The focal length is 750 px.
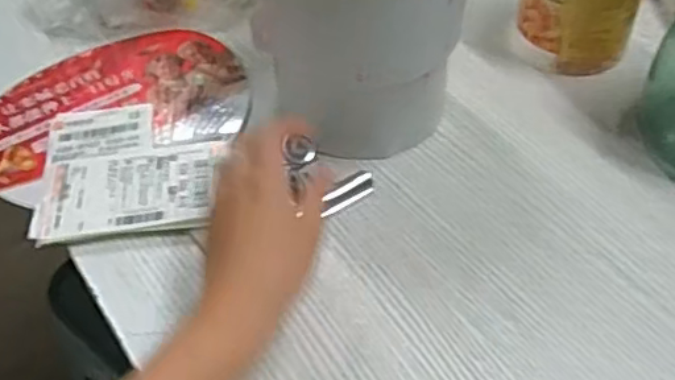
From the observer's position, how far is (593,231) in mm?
517

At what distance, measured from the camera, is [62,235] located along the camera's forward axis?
532 millimetres

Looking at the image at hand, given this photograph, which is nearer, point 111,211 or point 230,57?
point 111,211

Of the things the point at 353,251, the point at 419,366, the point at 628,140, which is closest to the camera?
the point at 419,366

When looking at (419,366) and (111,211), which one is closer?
(419,366)

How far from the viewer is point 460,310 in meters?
0.484

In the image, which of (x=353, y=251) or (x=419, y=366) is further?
(x=353, y=251)

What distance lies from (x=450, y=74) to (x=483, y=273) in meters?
0.195

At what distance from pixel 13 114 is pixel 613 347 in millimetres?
495

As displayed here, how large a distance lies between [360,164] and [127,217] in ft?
0.574

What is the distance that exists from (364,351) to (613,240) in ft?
0.621

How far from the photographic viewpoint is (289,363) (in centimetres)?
46.4

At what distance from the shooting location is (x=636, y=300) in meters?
0.482

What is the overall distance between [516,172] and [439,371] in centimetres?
17.6

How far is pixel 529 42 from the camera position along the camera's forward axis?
2.101ft

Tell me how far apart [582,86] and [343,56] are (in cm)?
22.6

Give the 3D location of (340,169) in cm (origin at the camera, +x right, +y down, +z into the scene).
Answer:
(0.3, -1.5, 56.1)

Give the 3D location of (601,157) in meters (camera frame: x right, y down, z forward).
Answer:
(0.200, -0.024, 0.564)

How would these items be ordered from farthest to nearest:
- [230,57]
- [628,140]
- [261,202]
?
[230,57]
[628,140]
[261,202]

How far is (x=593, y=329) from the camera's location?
0.469 metres

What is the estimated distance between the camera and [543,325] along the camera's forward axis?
47.3 cm

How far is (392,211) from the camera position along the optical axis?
54.1cm

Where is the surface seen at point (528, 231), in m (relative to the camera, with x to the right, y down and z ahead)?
(0.133, 0.029, 0.521)
